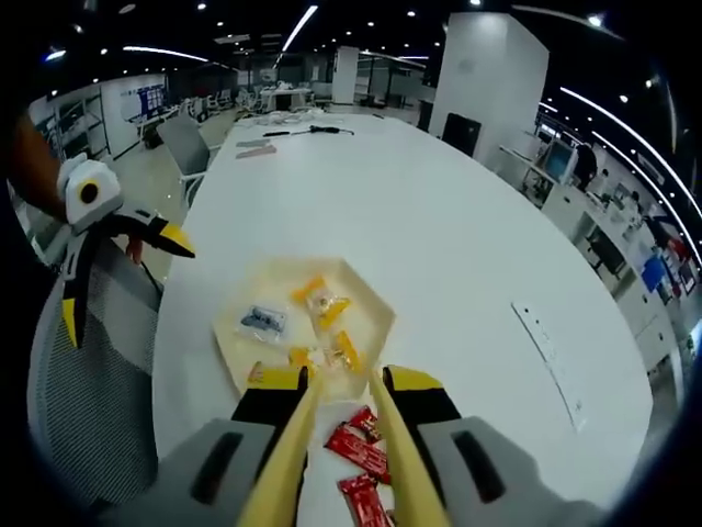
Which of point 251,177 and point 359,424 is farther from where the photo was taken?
point 251,177

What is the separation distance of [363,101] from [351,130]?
5262 millimetres

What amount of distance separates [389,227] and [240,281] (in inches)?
11.57

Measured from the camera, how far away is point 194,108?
3.986 metres

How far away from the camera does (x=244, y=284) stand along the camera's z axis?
0.932 ft

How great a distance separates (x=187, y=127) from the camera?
1.033 m

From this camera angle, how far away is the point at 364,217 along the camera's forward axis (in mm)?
465

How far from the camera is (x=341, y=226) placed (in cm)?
43.7

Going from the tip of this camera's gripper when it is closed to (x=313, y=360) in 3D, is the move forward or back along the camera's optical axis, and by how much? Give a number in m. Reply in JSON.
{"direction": "forward", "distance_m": 0.108}

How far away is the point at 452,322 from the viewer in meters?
0.310

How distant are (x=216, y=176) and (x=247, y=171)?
0.318 ft

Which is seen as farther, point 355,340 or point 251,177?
point 251,177

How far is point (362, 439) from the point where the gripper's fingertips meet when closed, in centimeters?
13.5

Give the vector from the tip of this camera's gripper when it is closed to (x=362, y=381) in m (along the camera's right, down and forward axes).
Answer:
(0.004, 0.066, 0.094)

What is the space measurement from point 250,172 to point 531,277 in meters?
0.773

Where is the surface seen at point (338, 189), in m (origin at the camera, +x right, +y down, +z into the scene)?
(-0.022, -0.186, 0.540)

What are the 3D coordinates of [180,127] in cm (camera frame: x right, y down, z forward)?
(-104.4, -86.4, 96.6)

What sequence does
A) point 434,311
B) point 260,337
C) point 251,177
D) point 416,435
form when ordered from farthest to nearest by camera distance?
point 251,177, point 434,311, point 260,337, point 416,435

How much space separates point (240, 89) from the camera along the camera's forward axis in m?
4.202

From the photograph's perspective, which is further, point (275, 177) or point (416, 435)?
point (275, 177)

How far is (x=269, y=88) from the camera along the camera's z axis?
4.221 m

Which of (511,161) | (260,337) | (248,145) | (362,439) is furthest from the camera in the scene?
(511,161)

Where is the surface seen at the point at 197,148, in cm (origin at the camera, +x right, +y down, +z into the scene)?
(-97.3, -76.4, 113.2)

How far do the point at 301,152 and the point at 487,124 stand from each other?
2.437 metres

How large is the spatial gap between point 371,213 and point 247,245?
25.9 cm

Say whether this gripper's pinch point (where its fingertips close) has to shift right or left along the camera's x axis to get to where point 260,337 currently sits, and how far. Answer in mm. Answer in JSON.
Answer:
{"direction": "left", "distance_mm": 114}

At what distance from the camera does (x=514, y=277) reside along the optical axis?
394 millimetres
